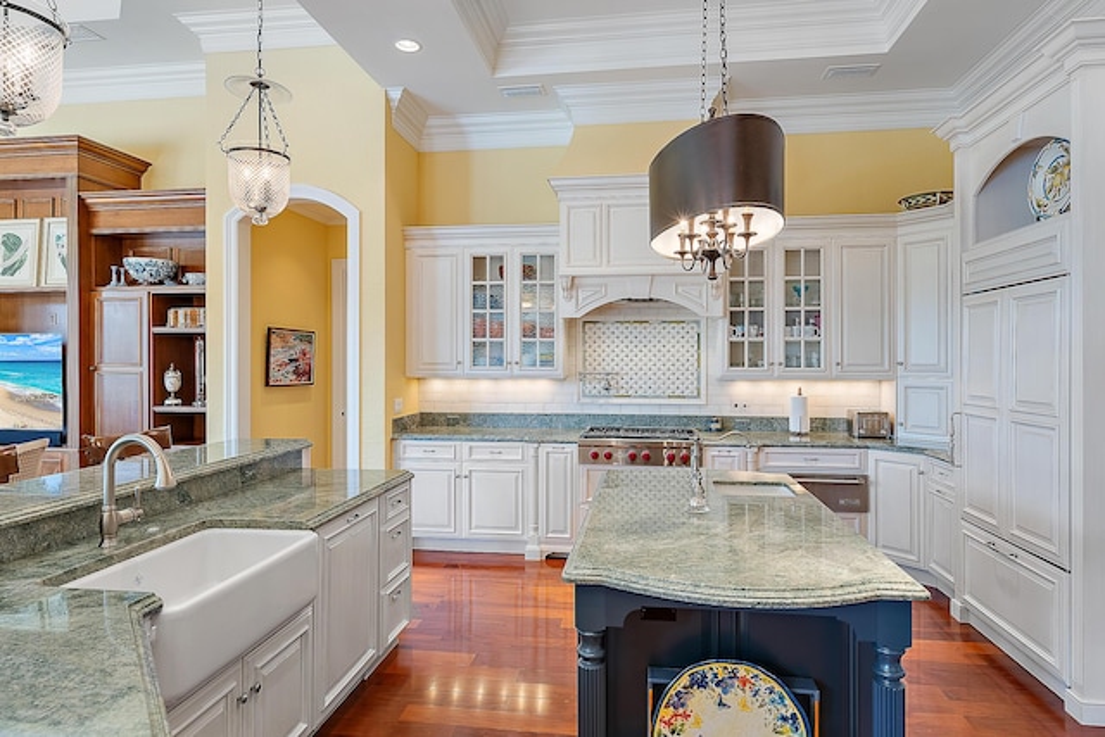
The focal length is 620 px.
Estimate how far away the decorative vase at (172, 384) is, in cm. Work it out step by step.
Edges: (172, 363), (172, 406)
True size: about 34.4 cm
Size in the image = 406 - 363 = 43 px
Depth = focal length * true size / size in the image = 620 * 34.4 / 43 = 496.0 cm
